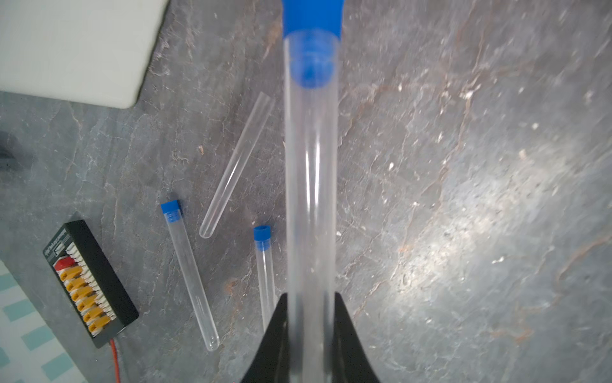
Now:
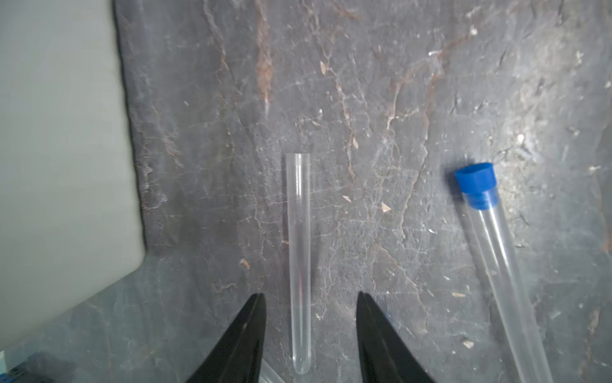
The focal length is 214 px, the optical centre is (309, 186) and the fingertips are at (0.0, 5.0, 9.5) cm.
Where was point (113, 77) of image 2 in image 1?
out of view
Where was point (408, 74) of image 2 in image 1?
[355, 89]
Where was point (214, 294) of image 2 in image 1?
[171, 159]
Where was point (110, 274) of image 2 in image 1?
[105, 98]
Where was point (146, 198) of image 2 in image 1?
[154, 64]
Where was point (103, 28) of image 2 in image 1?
out of view
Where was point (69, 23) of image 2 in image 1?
out of view
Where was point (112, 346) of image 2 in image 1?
[76, 156]
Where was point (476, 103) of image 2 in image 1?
[380, 131]
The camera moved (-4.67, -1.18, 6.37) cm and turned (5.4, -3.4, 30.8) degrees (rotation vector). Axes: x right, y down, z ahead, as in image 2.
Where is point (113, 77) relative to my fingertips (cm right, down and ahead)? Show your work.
Match in image 1: out of view, so can't triangulate
Depth ≈ 15.4 cm
Right of the camera ≈ -14.1 cm
Down from the camera ≈ -7.3 cm
From the fingertips = (right, down, depth) - fingertips = (-14.1, -7.3, 15.4) - (0.0, 5.0, 9.5) = (-14.1, -12.3, 5.9) cm
Between the fingers? no
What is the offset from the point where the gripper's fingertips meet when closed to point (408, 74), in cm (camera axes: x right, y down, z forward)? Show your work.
Match in image 1: (355, 89)
Lens distortion: small
Corrected for the turn = (355, 89) rotated by (-5.4, 3.4, -30.8) degrees = (316, 98)
Parallax in x = 316 - 408 = -92 px
Pixels from centre = 316 - 309 = 7 px
Depth = (focal length * move right - pixels from centre * move ahead) / parallax = (214 * (-4.67) - 7 * 6.37) / (-92) = (-999.38 - 44.59) / (-92) = -1043.97 / (-92) = 11.3 cm
Right of the camera ≈ 5.2 cm
Down from the camera ≈ -5.5 cm
From the fingertips = (right, down, depth) - fingertips = (5.2, -5.5, 11.3) - (0.0, 5.0, 9.5) = (5.2, -10.5, 1.8) cm
Between the fingers? no
